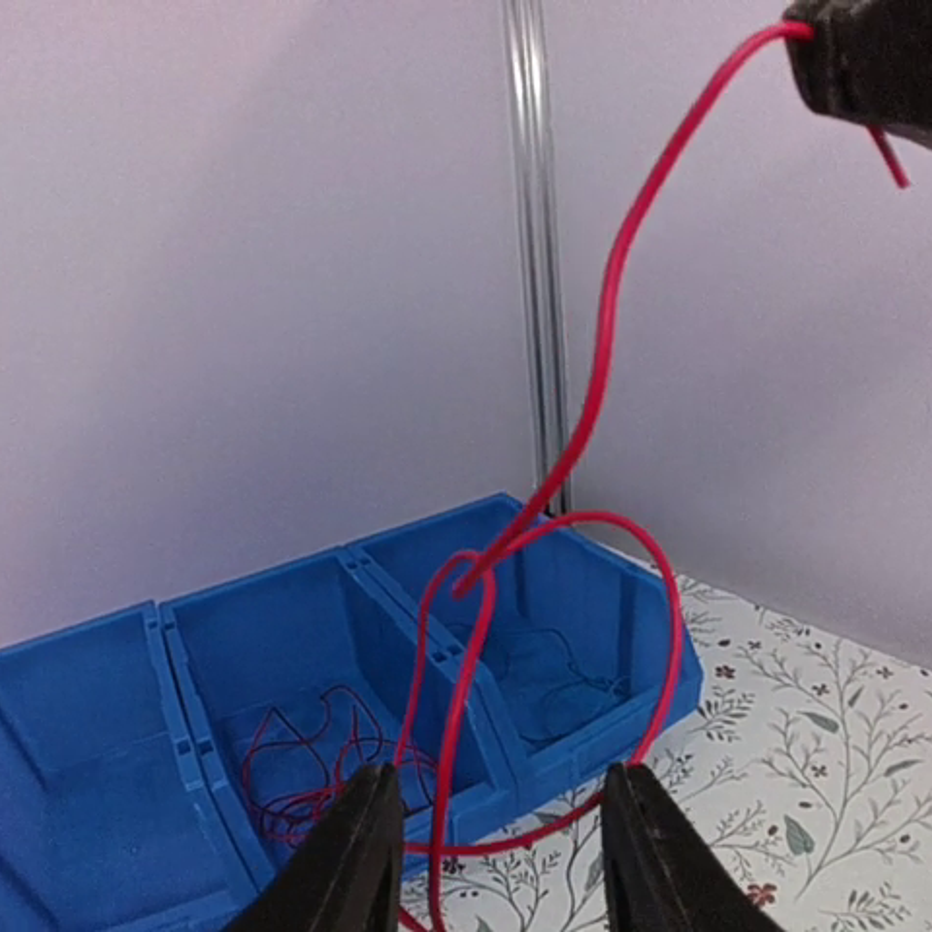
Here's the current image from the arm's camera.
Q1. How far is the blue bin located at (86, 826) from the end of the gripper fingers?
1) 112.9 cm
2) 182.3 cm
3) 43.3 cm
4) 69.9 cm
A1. 3

